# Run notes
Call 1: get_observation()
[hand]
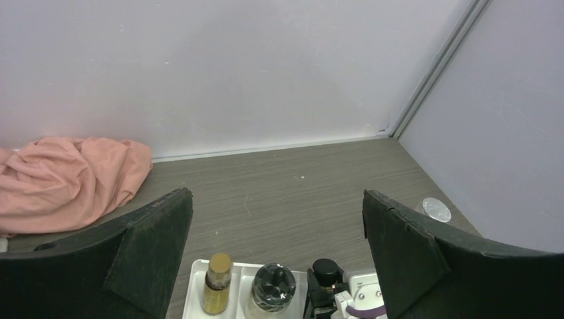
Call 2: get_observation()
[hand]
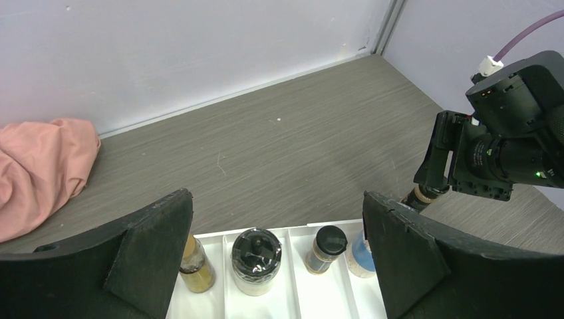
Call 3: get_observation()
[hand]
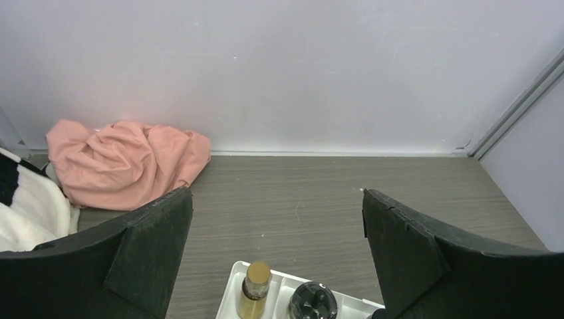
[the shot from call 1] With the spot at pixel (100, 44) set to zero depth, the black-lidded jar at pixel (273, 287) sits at -7 cm.
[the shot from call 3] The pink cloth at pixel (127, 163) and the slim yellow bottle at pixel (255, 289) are 32 cm apart.
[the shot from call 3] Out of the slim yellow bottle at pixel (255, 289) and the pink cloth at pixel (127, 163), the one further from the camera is the pink cloth.
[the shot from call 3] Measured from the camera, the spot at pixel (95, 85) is 53 cm away.
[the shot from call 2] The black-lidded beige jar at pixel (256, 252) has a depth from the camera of 35 cm.
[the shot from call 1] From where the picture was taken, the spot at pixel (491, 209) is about 72 cm away.
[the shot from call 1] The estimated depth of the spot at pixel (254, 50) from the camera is 59 cm.
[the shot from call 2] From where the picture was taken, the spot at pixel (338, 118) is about 66 cm away.
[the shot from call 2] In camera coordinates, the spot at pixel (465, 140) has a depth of 35 cm.
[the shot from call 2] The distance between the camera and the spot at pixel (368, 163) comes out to 59 cm.
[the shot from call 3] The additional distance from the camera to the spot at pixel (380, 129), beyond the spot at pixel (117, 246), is 64 cm.
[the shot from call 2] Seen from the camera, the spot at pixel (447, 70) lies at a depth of 70 cm.
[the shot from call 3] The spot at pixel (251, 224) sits 56 cm from the camera.
